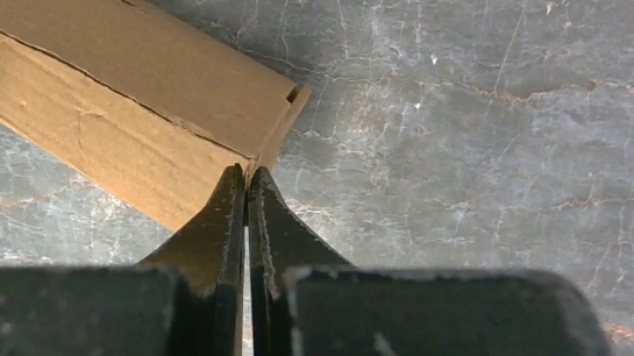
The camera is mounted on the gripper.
<question>depth of the box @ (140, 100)
No need to be exact. Answer in a sentence.</question>
<answer>The estimated depth of the box from the camera is 146 mm.</answer>
<question>aim check on the box, tolerance 20 mm
True or false?</question>
<answer>False.</answer>
